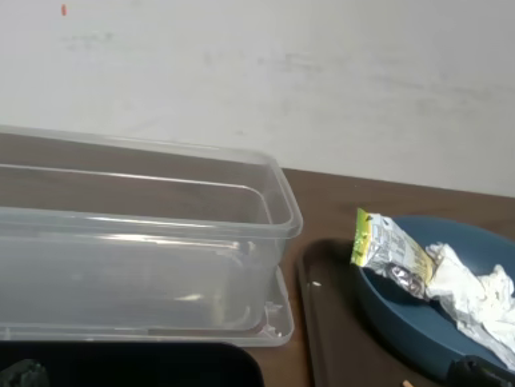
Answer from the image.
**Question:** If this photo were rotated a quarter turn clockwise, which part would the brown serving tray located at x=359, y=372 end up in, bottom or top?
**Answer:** Bottom

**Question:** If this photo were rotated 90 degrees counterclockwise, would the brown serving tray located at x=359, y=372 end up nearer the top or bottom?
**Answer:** Top

